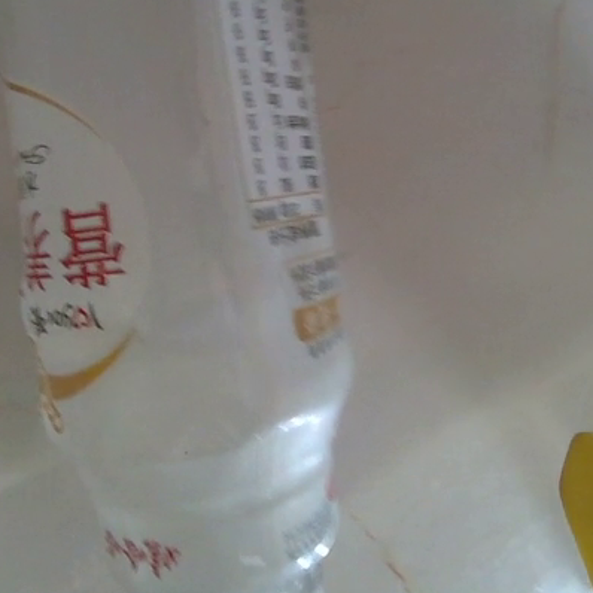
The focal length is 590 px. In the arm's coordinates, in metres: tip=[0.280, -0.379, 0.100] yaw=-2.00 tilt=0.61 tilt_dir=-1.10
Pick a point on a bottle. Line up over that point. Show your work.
Bottle: pixel (179, 264)
Going straight down, the gripper lands at: (253, 448)
Offset right in the image ≈ -0.014 m
Offset up in the image ≈ 0.032 m
Image right, in the arm's axes = (cos(yaw), sin(yaw)) = (cos(-2.00), sin(-2.00)) = (-0.416, -0.909)
Image up, in the arm's axes = (-sin(yaw), cos(yaw)) = (0.909, -0.416)
Move = offset right × image right + offset up × image up = -0.014 × (-0.416, -0.909) + 0.032 × (0.909, -0.416) = (0.035, -0.001) m
Goal = tip + move = (0.280, -0.379) + (0.035, -0.001) = (0.315, -0.380) m
Length of the move = √(0.035² + (-0.001)²) = 0.035 m
Lined up already (within 0.02 m)? 0.035 ≥ 0.02, so no
